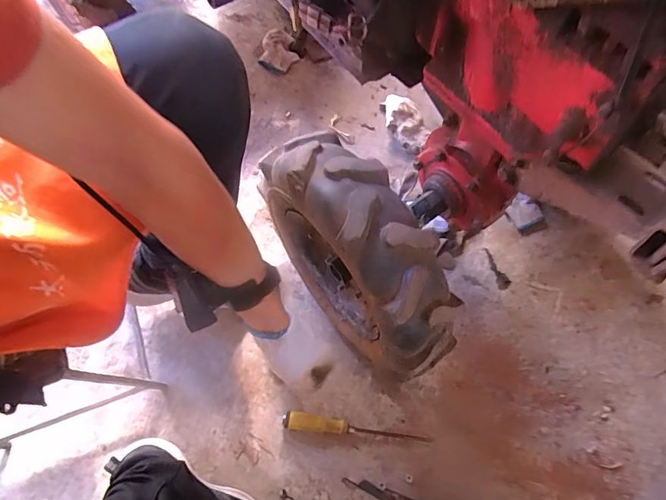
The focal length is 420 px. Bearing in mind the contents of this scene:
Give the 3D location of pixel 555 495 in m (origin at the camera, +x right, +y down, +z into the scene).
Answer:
(0.385, 0.425, 0.688)

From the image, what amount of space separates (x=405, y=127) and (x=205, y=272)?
1.971ft

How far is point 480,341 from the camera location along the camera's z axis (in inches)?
31.21

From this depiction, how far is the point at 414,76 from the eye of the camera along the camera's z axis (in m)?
0.556

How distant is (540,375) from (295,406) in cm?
46.2

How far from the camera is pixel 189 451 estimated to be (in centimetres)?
74.1

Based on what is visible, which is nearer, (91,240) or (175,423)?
(91,240)

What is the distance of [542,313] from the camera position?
795 mm

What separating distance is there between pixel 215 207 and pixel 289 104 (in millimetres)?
627

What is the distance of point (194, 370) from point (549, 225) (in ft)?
2.479

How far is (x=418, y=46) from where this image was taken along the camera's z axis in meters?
0.531

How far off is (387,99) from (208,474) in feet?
2.639

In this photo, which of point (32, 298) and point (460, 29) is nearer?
point (32, 298)

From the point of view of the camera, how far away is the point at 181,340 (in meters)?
0.814

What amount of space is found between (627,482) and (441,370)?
1.230 ft

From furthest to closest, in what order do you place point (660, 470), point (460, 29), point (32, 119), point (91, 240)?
point (660, 470) > point (460, 29) > point (91, 240) > point (32, 119)

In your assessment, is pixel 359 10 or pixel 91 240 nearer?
pixel 91 240

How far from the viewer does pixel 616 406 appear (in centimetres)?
74.0

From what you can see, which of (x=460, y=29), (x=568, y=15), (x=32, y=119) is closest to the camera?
(x=32, y=119)

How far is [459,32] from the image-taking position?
0.483 meters

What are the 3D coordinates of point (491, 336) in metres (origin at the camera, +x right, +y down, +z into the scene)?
(0.311, 0.170, 0.793)

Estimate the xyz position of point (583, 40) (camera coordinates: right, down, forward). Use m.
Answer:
(0.222, -0.184, 0.360)

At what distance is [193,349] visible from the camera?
0.810m
